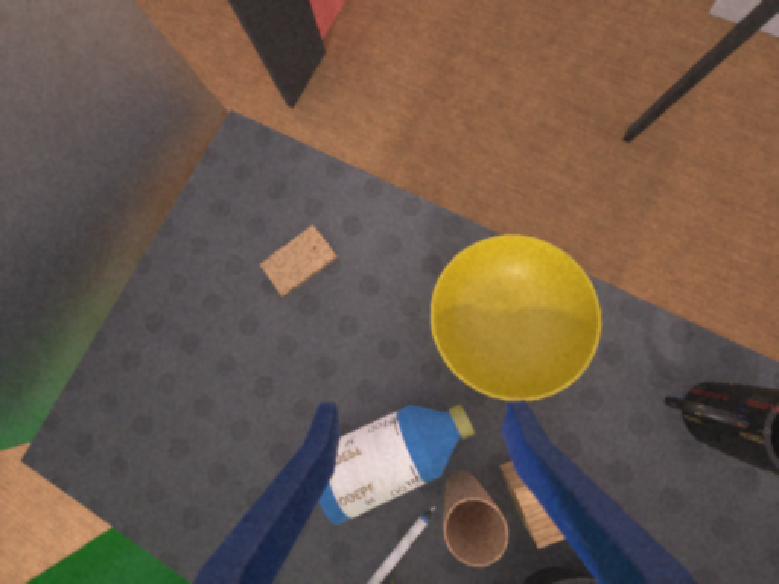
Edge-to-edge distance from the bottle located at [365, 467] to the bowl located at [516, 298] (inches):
1
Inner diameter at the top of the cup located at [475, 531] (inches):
2
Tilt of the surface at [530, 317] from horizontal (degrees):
5
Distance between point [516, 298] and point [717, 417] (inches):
7
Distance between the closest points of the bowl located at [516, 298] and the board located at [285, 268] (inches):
5
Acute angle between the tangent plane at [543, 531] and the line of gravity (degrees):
90
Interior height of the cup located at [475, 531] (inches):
3
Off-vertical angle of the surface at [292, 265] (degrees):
90
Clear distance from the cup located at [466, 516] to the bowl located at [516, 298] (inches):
3
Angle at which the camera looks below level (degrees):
81
